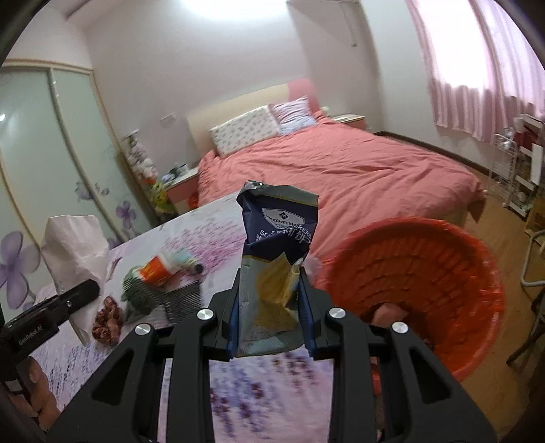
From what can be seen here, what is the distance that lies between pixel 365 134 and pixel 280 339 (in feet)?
5.591

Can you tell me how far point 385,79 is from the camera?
201.1 centimetres

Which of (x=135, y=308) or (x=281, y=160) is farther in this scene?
(x=281, y=160)

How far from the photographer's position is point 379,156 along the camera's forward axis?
3.431ft

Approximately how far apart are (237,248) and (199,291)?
0.098 meters

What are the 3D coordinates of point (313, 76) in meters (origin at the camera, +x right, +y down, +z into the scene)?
(0.482, -1.722, 2.006)

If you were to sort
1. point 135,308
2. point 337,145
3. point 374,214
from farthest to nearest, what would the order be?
point 337,145
point 374,214
point 135,308

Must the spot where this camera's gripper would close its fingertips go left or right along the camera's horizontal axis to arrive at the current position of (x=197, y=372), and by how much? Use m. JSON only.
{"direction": "left", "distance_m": 0.021}

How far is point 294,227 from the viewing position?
99mm

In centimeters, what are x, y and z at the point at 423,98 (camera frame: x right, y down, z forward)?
(173.2, -142.4, 162.9)

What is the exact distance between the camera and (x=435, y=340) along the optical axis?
27.2cm

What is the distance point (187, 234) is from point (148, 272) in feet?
0.494

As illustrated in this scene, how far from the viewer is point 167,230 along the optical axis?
1.597 ft

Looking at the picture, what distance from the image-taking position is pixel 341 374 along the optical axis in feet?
0.143

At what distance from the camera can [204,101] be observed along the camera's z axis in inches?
73.99

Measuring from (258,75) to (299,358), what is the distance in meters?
2.436

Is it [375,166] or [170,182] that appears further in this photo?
[170,182]

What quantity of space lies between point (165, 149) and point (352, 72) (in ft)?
8.130

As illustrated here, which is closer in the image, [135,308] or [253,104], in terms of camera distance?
[135,308]

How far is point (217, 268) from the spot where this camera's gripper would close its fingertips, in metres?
0.216

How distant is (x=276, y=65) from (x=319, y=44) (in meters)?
0.659

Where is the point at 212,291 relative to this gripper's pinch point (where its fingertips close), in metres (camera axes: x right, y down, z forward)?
(-0.088, 0.063, 0.155)

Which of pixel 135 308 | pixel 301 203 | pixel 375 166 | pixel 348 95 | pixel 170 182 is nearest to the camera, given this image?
pixel 301 203

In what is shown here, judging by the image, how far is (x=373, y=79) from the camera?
214.4 cm

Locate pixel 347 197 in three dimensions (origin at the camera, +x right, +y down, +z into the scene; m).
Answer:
(0.301, -0.100, 0.805)

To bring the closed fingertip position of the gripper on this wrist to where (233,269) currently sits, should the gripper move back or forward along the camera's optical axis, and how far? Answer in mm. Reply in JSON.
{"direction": "forward", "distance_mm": 181}

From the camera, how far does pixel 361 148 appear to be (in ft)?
3.989
